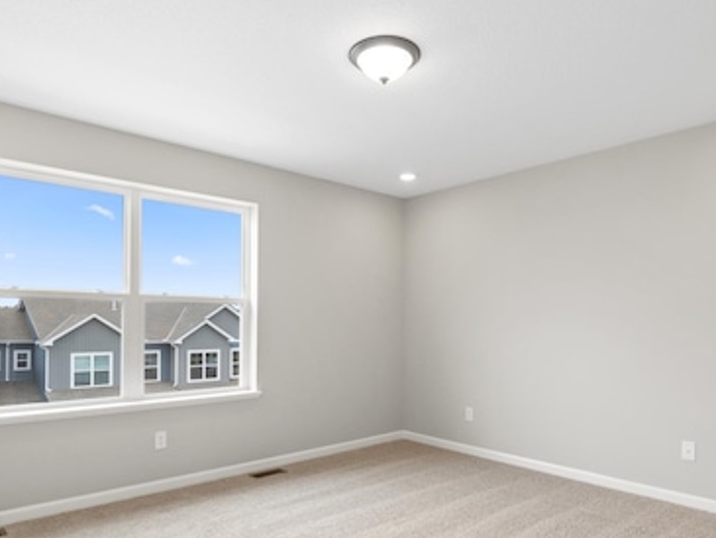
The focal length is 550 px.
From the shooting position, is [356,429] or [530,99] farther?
[356,429]

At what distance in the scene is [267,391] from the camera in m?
4.44

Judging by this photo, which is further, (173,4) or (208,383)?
(208,383)

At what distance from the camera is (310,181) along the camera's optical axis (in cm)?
494

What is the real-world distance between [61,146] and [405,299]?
10.6ft

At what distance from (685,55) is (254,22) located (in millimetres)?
2037

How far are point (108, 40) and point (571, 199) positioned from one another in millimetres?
3271

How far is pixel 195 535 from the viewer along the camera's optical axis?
9.72 feet

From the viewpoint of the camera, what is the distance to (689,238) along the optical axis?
11.8ft

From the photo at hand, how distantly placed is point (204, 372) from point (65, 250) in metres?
1.31

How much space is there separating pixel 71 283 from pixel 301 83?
1981mm

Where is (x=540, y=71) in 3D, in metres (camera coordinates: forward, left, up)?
(2.91, -0.94, 0.99)

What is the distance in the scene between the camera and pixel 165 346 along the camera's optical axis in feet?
13.3

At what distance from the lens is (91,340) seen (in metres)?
3.70

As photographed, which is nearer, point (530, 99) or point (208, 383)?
point (530, 99)

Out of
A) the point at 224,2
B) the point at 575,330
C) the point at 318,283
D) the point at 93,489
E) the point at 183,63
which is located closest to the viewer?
the point at 224,2

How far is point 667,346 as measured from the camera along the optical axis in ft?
11.9

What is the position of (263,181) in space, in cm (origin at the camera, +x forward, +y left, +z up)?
(460, 77, 69)

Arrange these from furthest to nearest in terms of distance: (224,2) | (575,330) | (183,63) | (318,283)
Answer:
(318,283) → (575,330) → (183,63) → (224,2)

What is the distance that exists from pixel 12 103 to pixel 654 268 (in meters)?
4.22

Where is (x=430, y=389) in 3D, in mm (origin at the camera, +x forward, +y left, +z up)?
(5211, -708, -1190)

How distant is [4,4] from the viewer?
2.41 metres

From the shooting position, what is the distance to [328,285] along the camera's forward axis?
4.95 m
